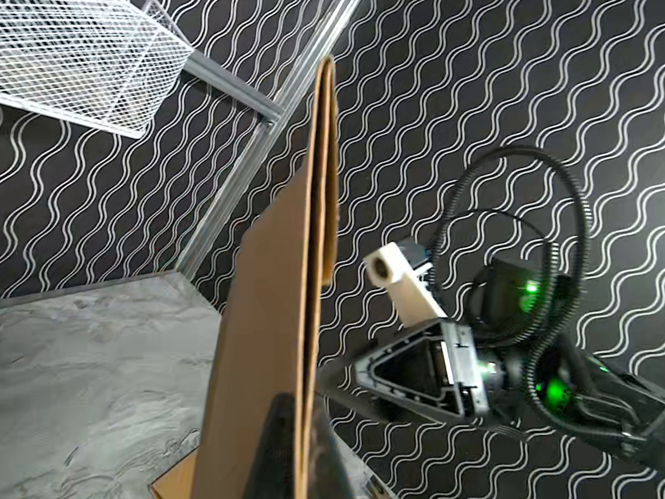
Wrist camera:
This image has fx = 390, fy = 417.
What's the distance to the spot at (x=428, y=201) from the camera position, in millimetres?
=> Roughly 751 millimetres.
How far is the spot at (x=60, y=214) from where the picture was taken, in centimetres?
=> I'd say 53.1 centimetres.
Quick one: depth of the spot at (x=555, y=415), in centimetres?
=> Close to 36.2 centimetres.
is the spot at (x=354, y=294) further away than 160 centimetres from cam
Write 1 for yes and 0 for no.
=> 0
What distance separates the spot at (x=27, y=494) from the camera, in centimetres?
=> 37.1 centimetres, roughly.
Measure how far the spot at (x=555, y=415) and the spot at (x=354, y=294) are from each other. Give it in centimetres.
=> 47.0 centimetres
